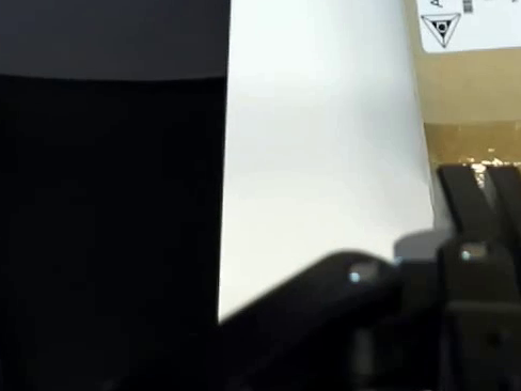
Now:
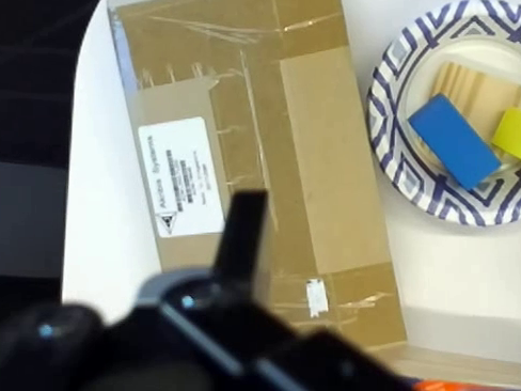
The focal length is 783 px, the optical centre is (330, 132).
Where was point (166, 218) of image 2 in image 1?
[439, 23]
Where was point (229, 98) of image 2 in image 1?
out of view
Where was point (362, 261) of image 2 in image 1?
out of view
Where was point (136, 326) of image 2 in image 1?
on the gripper
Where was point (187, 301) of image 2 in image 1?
on the gripper
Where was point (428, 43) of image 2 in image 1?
out of view
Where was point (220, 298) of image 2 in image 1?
on the gripper
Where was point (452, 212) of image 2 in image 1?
out of view
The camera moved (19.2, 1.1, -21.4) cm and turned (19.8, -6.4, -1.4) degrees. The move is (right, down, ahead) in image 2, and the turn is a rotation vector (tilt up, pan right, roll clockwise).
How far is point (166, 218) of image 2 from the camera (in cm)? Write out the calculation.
Match in image 1: (439, 23)
Lens distortion: small
With the camera's turn undone = (439, 23) rotated by (-19.8, 6.4, 1.4) degrees = (532, 301)
Disparity in x = 532 - 166 = 366 px
Pixels from centre = 532 - 330 = 202 px
Depth = (focal length × move right - pixels from centre × move ahead) / disparity = (783 × 19.2 - 202 × (-21.4)) / 366 = (15033.6 - (-4322.8)) / 366 = 19356.4 / 366 = 52.9 cm
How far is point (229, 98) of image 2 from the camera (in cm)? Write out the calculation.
Match in image 1: out of view, so can't triangulate
Depth by eye ≈ 50.5 cm
